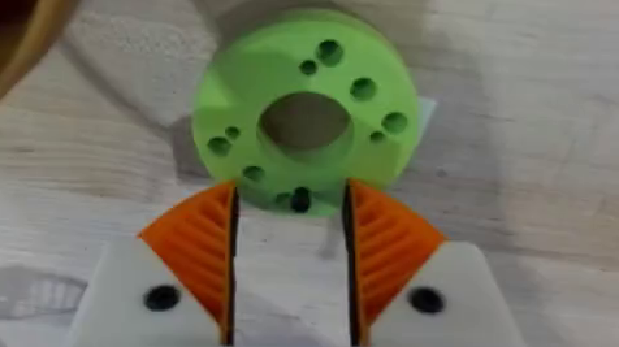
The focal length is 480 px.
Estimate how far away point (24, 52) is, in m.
0.086
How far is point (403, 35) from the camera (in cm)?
18.2
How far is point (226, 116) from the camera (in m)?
0.181
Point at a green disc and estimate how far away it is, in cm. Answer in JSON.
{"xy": [319, 56], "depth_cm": 16.9}
